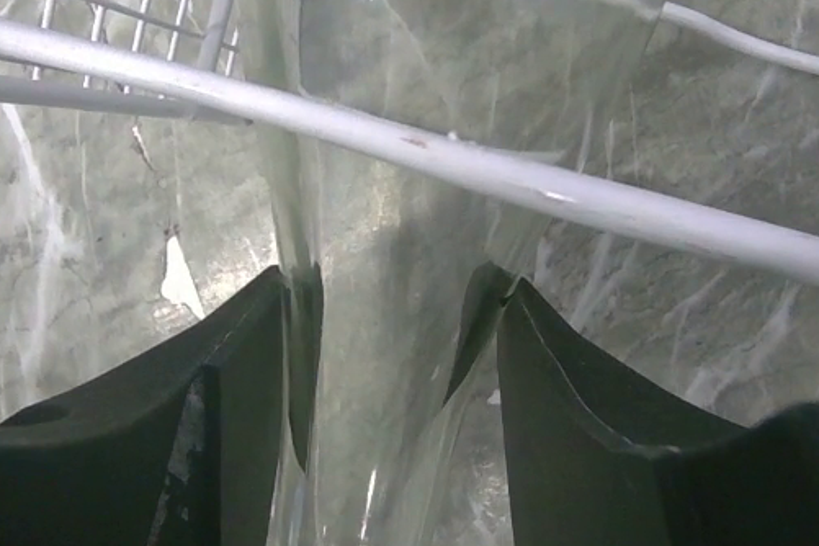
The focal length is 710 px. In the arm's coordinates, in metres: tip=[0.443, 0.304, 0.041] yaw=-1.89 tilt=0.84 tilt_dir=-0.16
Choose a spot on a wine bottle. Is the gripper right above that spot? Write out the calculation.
Wine bottle: at (453, 23)
Spot straight below the gripper: (425, 265)
Gap right in the image ≈ 0.009 m
Gap up in the image ≈ 0.060 m
Image right, in the arm's axes = (cos(yaw), sin(yaw)) = (cos(-1.89), sin(-1.89)) = (-0.314, -0.949)
Image up, in the arm's axes = (-sin(yaw), cos(yaw)) = (0.949, -0.314)
Move = gap right × image right + gap up × image up = 0.009 × (-0.314, -0.949) + 0.060 × (0.949, -0.314) = (0.054, -0.027) m
New position = tip + move = (0.443, 0.304) + (0.054, -0.027) = (0.497, 0.277) m
Length of the move = √(0.054² + (-0.027)²) = 0.060 m
Lined up (within 0.02 m)? 0.060 ≥ 0.02, so no
